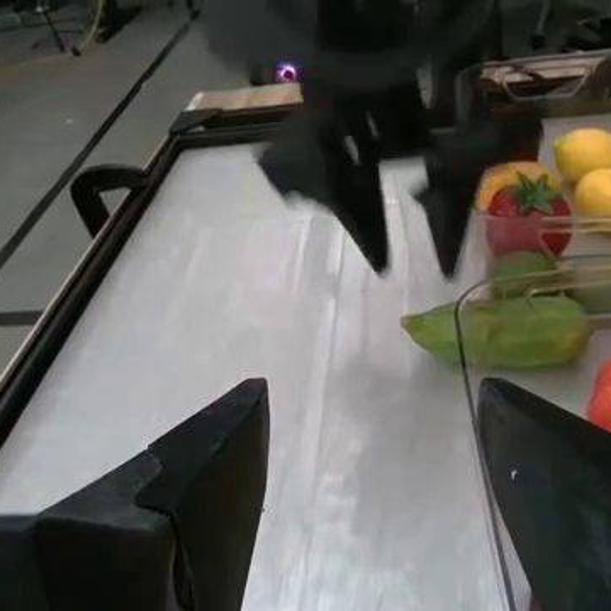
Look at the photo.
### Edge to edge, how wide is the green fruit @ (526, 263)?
4.5 cm

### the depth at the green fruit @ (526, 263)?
39.9 cm

